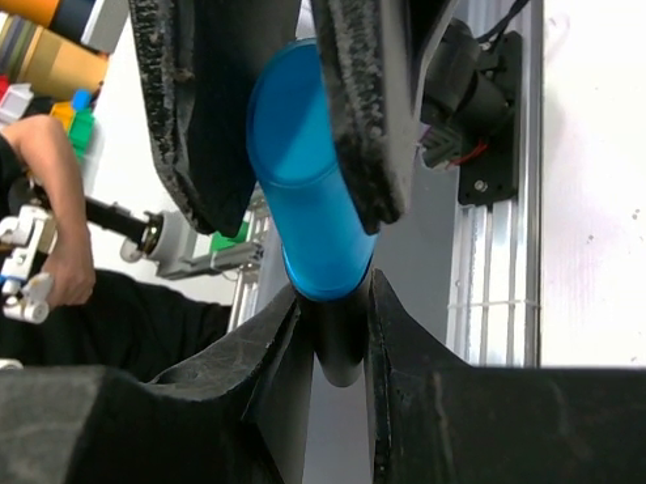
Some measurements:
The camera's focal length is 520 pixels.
Please identify which of the spot at (513,304) and the spot at (124,124) is nearest the camera.
the spot at (513,304)
which one is more distant the spot at (434,134) or the spot at (101,168)
the spot at (101,168)
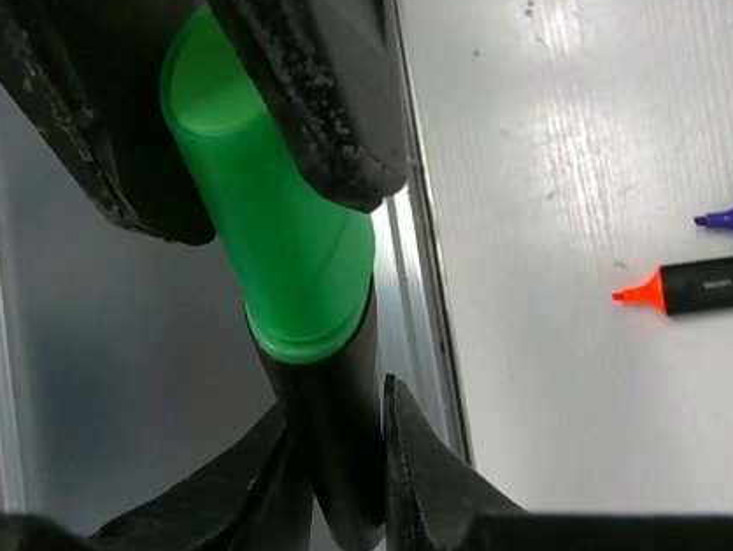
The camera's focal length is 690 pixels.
Please identify which of the spot at (442,106) and the spot at (307,429) is nearest the camera.
the spot at (307,429)
which one is more distant the spot at (400,278) or the spot at (216,202)
the spot at (400,278)
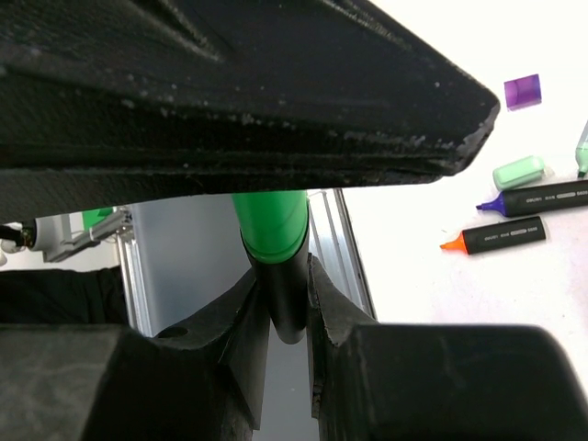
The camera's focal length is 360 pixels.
Please identify which of the spot at (300,420) and the spot at (285,194) is nearest the camera.
the spot at (285,194)
which one is more distant the spot at (107,262) or the spot at (417,253)
the spot at (107,262)
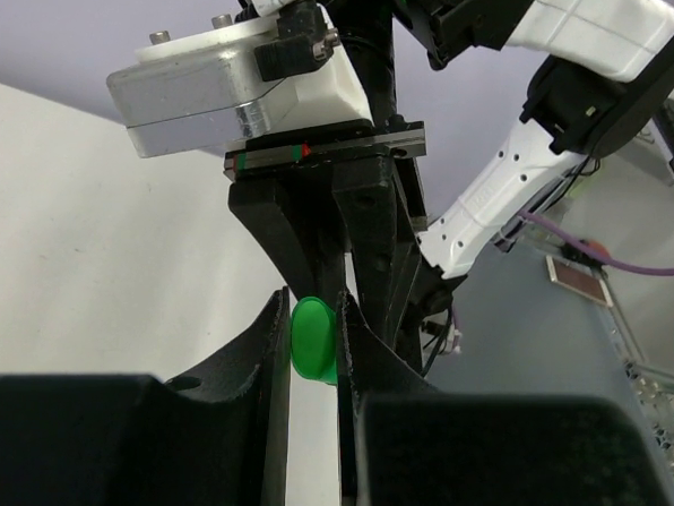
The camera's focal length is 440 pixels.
Please identify which of the spot at (74,336) and the spot at (418,23) is nearest the camera.
the spot at (418,23)
which one is more distant the spot at (162,171) or the spot at (283,34)
the spot at (162,171)
